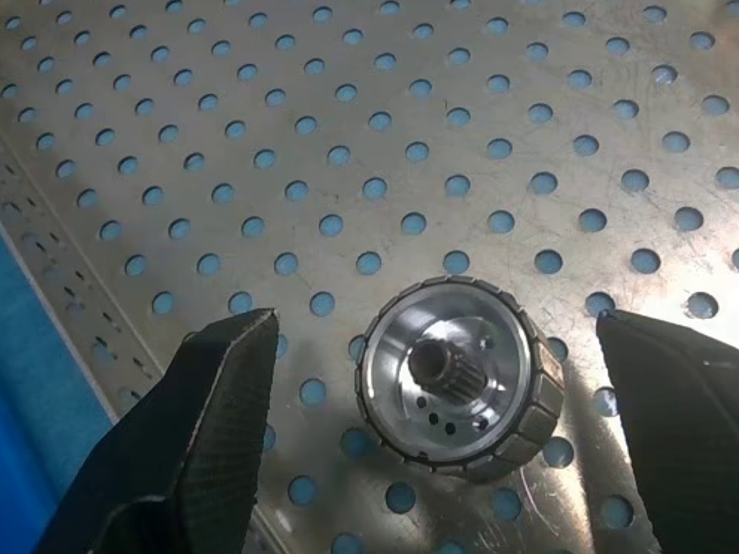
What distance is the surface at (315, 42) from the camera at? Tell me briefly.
17.6 centimeters, roughly.
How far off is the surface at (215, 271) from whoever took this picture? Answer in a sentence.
It's 15.0 centimeters away.
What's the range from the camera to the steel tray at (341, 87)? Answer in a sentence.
It's 16.7 centimeters away.
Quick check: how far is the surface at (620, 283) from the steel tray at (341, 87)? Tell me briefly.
~9.3 centimeters
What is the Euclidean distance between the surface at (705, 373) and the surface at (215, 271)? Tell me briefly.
roughly 11.3 centimeters
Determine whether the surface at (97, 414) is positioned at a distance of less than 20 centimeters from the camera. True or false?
True
